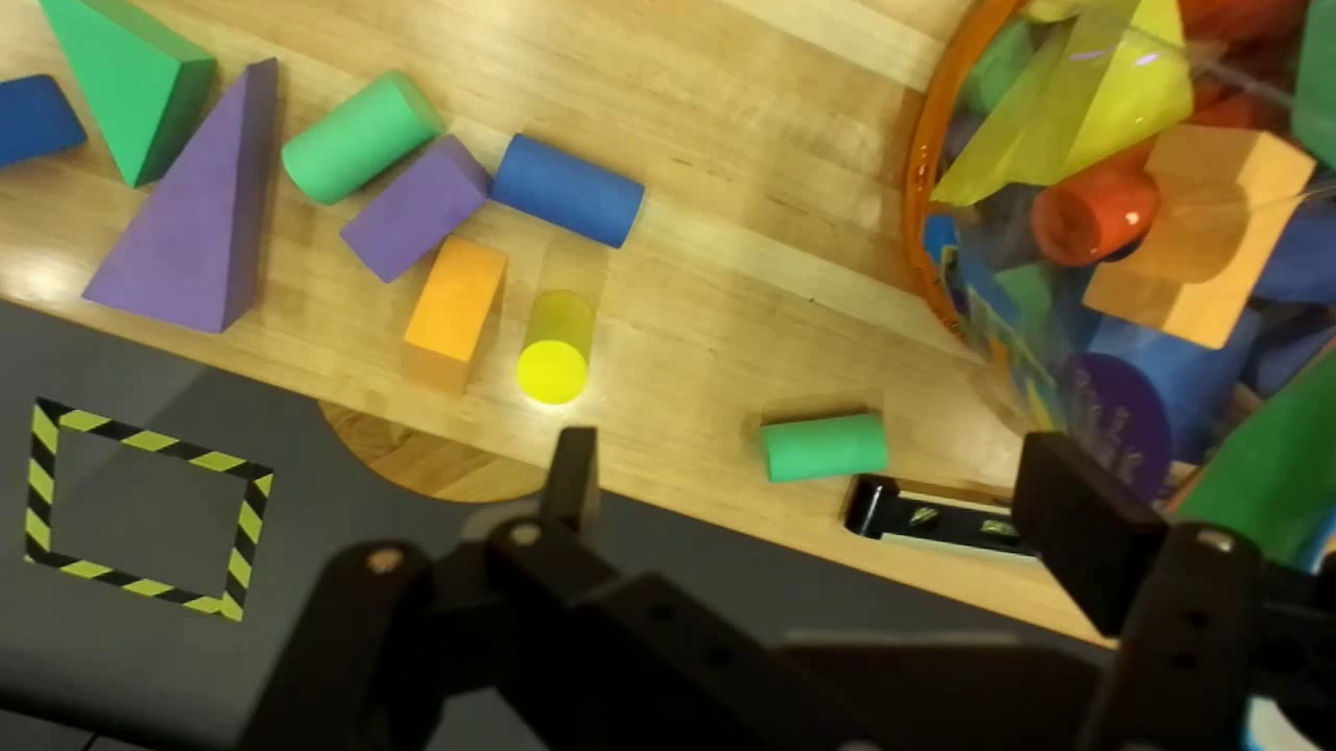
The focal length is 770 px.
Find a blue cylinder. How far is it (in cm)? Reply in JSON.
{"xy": [567, 191], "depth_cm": 39.2}
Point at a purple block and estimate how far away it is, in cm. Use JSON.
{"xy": [416, 209], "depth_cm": 40.2}
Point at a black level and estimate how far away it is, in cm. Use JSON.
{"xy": [944, 518], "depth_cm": 52.1}
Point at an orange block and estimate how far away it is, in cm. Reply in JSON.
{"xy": [454, 300], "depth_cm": 42.7}
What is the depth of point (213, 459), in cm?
160.5
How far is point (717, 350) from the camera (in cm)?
47.7
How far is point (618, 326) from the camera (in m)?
0.468
